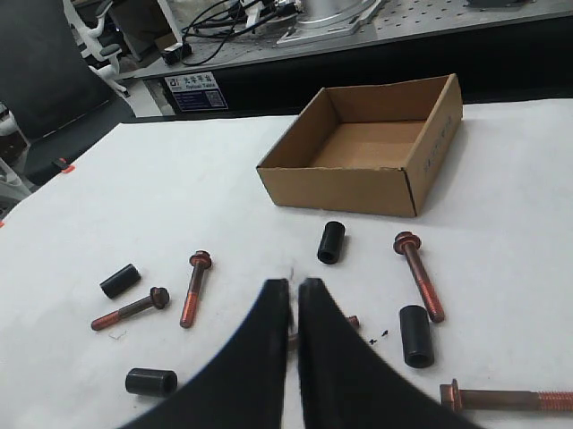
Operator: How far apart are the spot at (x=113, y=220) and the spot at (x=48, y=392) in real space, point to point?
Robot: ~227 millimetres
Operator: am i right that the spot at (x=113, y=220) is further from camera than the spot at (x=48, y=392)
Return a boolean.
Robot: true
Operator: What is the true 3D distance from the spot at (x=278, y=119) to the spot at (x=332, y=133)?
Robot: ~117 millimetres
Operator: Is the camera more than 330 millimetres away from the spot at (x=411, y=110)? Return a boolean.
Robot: true
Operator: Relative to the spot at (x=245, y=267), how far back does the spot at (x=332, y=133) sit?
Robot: ~130 millimetres
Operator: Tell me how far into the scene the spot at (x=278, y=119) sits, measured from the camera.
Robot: ~605 millimetres
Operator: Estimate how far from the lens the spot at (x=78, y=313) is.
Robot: ~412 millimetres
